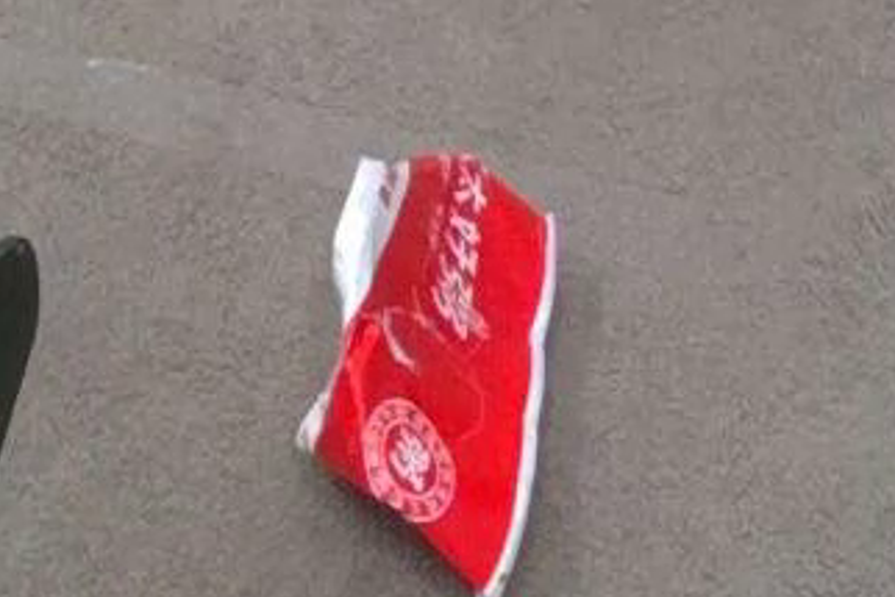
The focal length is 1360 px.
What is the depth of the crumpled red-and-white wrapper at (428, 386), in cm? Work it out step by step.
Actual size: about 15.1 cm
Opposite edges: (405, 526), (468, 156)
Apparent size = sqrt((468 - 405)^2 + (526 - 156)^2) = 375 px
Depth = focal length * actual size / apparent size = 1360 * 15.1 / 375 = 54.8 cm
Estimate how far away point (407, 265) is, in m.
0.545
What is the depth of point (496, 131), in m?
0.692
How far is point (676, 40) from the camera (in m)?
0.756
